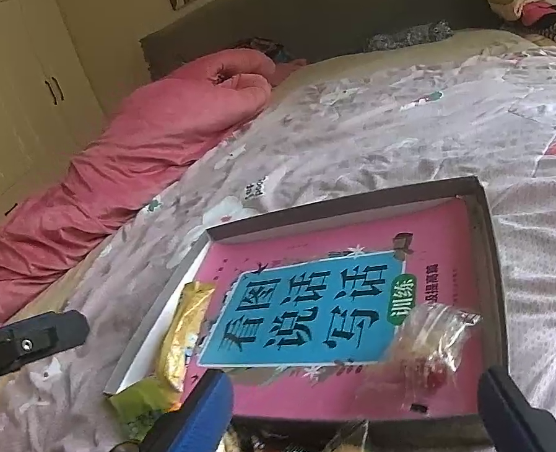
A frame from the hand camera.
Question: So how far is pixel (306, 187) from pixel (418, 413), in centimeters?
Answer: 37.1

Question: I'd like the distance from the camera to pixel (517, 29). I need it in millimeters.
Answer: 1277

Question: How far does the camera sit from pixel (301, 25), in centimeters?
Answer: 192.7

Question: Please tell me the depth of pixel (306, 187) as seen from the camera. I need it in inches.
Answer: 20.0

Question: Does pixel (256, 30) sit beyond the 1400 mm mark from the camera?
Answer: yes

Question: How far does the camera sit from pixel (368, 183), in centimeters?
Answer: 46.0

